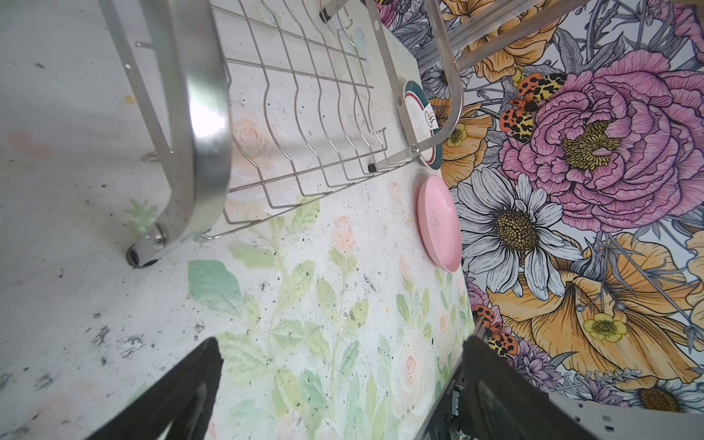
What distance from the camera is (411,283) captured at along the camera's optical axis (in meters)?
0.428

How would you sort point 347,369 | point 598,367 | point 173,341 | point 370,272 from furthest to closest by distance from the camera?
point 598,367, point 370,272, point 347,369, point 173,341

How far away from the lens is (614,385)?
0.545 meters

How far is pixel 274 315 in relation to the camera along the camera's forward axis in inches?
8.76

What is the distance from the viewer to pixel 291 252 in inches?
9.81

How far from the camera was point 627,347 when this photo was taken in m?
0.531

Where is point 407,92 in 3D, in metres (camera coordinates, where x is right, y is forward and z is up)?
(0.142, 0.556, 0.254)

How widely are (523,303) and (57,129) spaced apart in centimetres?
85.1

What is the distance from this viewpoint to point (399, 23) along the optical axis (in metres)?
0.628

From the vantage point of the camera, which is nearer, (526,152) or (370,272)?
(370,272)

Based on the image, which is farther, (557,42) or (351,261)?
(557,42)

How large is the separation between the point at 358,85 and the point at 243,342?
0.372 m

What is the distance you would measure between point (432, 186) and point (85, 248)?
1.763ft

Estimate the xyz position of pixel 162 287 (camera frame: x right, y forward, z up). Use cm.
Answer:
(-12.2, 16.5, -4.7)

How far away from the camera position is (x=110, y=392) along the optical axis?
0.138 metres

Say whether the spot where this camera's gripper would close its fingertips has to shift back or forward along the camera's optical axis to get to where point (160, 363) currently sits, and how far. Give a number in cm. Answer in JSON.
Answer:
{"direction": "forward", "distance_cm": 6.1}

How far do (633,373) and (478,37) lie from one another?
2.689 ft

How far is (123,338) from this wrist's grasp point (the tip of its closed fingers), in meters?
0.142

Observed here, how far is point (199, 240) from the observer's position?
187mm

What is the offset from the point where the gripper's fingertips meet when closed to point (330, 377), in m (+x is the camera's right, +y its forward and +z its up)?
(-0.014, 0.161, -0.109)

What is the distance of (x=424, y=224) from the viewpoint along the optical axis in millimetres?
471

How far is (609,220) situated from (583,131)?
19.1cm

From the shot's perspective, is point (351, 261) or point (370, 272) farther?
point (370, 272)

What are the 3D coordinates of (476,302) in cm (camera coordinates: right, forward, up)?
(38.1, 71.3, -24.3)

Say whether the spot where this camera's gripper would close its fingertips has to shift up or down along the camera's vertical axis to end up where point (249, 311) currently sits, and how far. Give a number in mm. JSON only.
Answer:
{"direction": "down", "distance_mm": 27}

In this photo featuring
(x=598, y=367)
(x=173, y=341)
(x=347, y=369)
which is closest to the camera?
(x=173, y=341)

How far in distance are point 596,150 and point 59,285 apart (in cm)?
83.6
